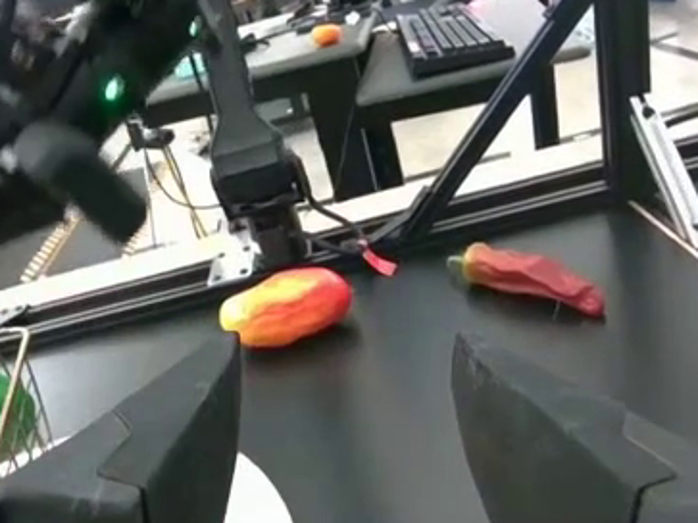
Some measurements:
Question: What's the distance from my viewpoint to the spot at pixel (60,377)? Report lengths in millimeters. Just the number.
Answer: 590

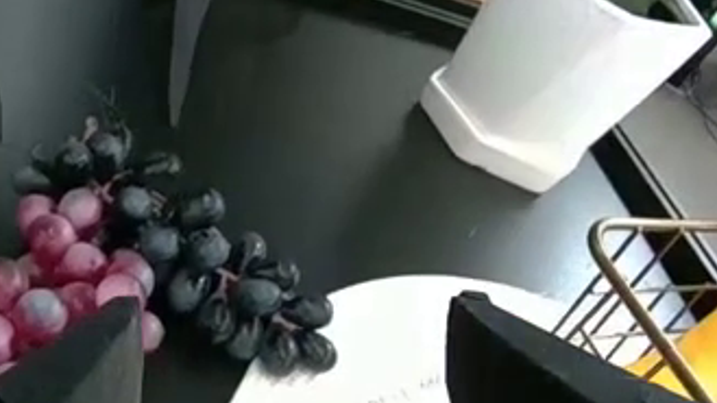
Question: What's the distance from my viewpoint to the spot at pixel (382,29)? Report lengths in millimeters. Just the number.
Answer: 612

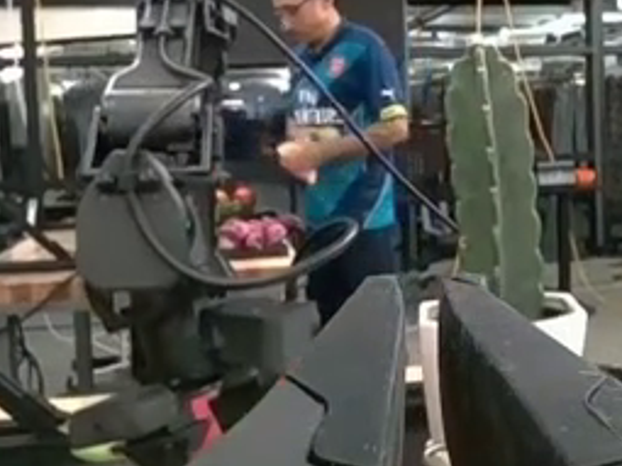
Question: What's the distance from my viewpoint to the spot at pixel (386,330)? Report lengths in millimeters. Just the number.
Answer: 87

